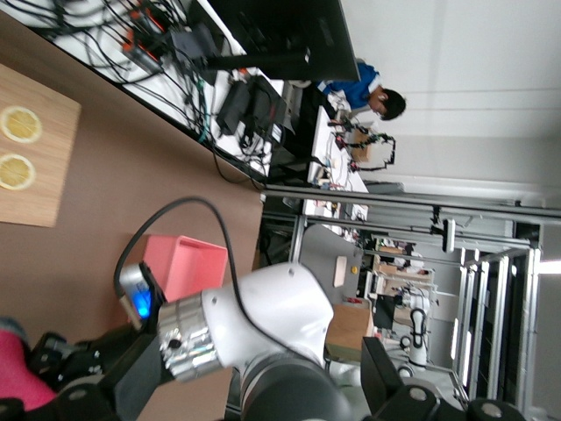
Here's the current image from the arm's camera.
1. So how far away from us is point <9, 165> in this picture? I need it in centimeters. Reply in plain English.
Point <9, 165> is at a depth of 56.2 centimeters.
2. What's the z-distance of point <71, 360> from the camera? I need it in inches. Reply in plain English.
The z-distance from the camera to point <71, 360> is 14.6 inches.
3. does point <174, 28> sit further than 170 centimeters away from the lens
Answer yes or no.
No.
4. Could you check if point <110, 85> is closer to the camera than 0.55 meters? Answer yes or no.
No.
